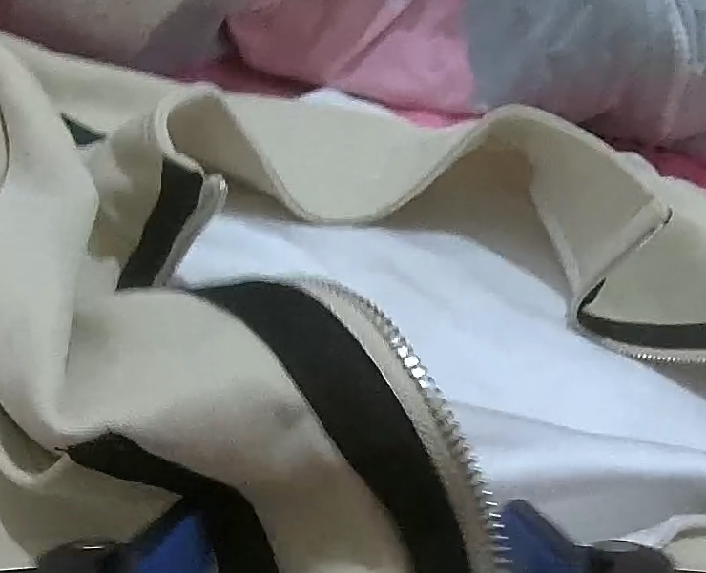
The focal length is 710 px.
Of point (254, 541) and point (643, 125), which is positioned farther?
point (643, 125)

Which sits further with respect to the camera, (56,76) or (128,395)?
(56,76)

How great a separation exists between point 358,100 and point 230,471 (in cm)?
35.4

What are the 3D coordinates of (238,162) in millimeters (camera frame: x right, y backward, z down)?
(-47, -294, -52)

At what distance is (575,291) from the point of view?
31.3 centimetres

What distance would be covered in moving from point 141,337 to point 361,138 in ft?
0.756

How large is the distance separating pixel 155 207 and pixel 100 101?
9.6 cm

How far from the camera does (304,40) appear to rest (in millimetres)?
427

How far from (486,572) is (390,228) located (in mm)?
218

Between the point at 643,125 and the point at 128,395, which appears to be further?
the point at 643,125

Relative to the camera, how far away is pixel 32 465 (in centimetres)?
14.7

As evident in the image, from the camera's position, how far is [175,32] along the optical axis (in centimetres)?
38.2

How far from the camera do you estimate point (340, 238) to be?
0.310 meters

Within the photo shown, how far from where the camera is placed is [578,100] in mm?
477

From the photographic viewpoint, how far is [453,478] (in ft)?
0.400

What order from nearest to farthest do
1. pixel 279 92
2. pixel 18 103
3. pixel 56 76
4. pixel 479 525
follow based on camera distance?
pixel 479 525, pixel 18 103, pixel 56 76, pixel 279 92

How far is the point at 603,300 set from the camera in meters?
0.308

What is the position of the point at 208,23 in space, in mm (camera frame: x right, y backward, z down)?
(-82, -388, -153)

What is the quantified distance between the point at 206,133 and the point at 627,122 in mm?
350

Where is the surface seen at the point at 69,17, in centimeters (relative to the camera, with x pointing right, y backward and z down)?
(-15.1, -34.4, -14.6)

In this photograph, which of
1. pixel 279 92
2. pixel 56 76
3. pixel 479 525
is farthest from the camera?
pixel 279 92

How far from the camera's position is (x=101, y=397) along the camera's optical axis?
0.443 ft

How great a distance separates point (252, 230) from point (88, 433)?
18.1 cm
